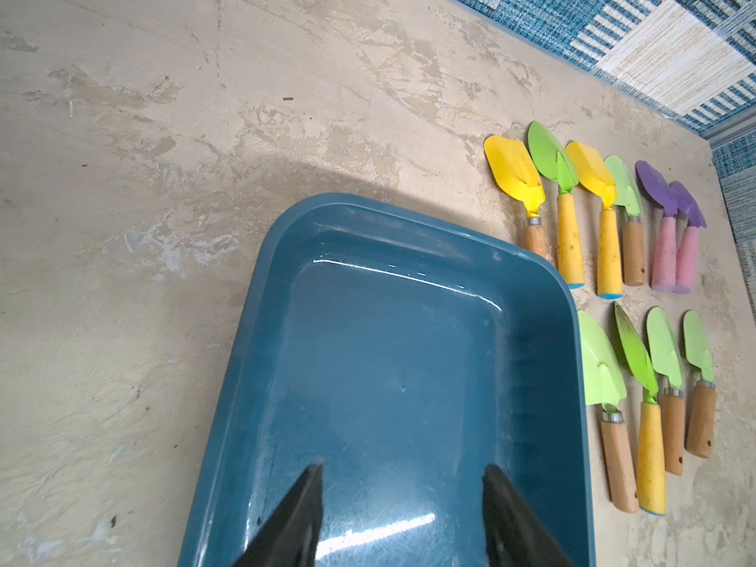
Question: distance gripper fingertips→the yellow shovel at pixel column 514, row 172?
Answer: I estimate 297mm.

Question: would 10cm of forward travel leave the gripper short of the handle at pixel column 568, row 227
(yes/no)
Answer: yes

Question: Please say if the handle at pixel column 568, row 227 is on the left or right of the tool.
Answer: Right, no doubt.

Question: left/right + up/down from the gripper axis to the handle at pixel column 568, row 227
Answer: You'd move 176mm right and 25mm down.

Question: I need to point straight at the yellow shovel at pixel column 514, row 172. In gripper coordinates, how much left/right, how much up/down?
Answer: Shift 110mm right and 30mm up.

